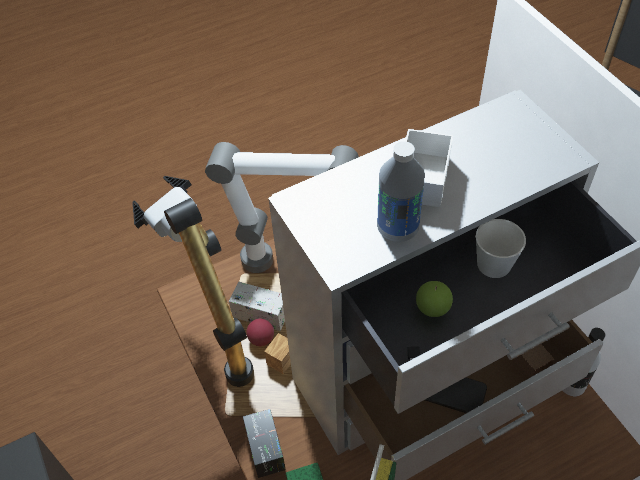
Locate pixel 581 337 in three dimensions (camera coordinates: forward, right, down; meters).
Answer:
(1.509, 0.522, 0.194)

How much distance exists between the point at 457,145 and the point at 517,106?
0.154 meters

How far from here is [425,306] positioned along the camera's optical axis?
1267 mm

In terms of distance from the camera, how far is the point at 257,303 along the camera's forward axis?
6.011ft

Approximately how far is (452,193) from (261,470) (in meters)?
0.758

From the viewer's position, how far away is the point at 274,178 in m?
3.165

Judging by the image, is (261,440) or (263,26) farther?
(263,26)

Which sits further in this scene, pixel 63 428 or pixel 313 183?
pixel 63 428

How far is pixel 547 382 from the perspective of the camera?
4.796 feet

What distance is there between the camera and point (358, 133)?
330.9cm

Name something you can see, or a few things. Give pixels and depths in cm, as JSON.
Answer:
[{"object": "box", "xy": [264, 443], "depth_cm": 161.8}, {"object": "block", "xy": [278, 354], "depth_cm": 175.8}]

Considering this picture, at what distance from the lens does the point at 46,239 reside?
300.7 centimetres

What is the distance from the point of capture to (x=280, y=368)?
1.782 meters

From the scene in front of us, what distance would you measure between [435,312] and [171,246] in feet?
6.130

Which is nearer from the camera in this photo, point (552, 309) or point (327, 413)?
point (552, 309)

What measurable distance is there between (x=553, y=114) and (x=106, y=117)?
88.42 inches

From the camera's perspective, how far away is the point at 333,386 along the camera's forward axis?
4.662 ft

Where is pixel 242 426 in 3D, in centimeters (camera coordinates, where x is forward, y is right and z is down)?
(172.4, -17.7, 42.5)
